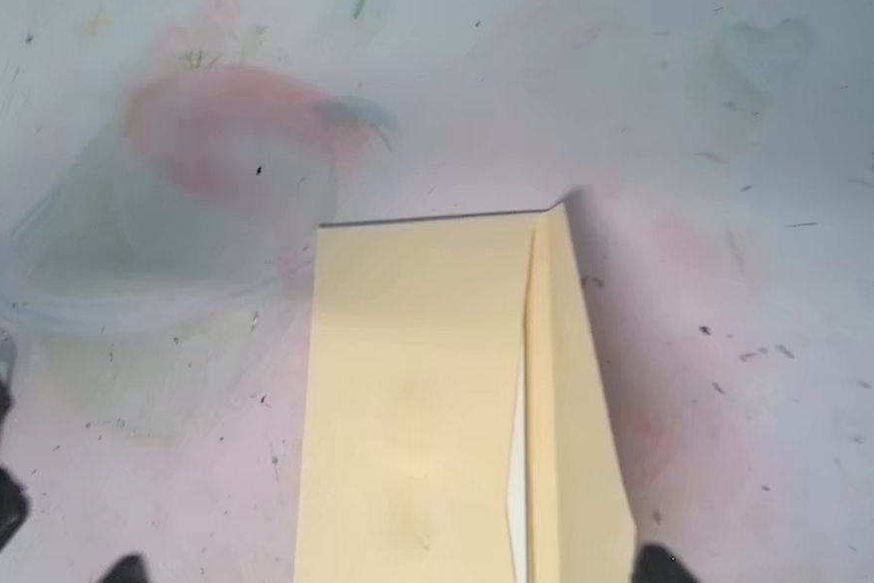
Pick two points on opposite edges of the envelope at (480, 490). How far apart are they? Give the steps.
Physical size ~ 13.6 cm
Edges: (301, 478), (626, 501)
Size in pixels = sqrt((626 - 301)**2 + (501 - 478)**2) = 326 px
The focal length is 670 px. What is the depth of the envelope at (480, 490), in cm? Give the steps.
Depth = focal length * physical size / size in pixels = 670 * 13.6 / 326 = 28.0 cm
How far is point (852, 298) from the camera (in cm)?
24.1
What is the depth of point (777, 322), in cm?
24.8
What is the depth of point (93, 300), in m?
0.375
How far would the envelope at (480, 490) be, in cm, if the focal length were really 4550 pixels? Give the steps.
Depth = focal length * physical size / size in pixels = 4550 * 13.6 / 326 = 189.8 cm
